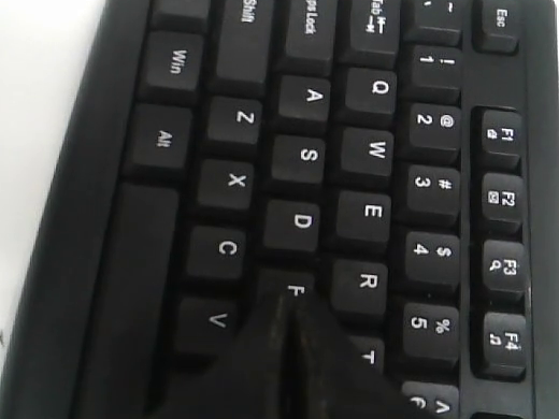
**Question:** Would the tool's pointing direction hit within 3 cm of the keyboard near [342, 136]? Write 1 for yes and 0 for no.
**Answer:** 0

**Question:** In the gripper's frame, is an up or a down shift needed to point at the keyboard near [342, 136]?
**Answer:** Move the gripper up.

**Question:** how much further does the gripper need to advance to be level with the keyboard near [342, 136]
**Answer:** The keyboard near [342, 136] is 48 mm ahead.

